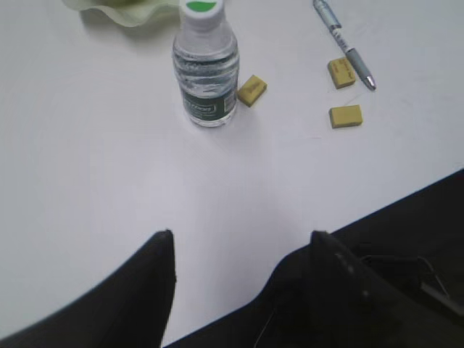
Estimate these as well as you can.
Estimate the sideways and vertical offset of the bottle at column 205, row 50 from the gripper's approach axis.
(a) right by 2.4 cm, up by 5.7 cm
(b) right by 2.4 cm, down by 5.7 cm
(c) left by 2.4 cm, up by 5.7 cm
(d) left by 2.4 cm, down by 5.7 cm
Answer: (c) left by 2.4 cm, up by 5.7 cm
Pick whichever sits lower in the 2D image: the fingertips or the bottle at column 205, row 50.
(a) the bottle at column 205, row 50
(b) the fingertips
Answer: (b) the fingertips
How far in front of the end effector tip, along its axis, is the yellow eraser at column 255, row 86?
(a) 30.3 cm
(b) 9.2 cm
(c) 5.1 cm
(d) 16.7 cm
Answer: (a) 30.3 cm
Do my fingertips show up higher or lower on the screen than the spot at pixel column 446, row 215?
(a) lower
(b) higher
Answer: (a) lower
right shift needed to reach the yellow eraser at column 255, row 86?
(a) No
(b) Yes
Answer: (b) Yes
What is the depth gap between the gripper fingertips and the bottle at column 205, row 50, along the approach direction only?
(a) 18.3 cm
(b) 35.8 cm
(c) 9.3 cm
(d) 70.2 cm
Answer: (a) 18.3 cm
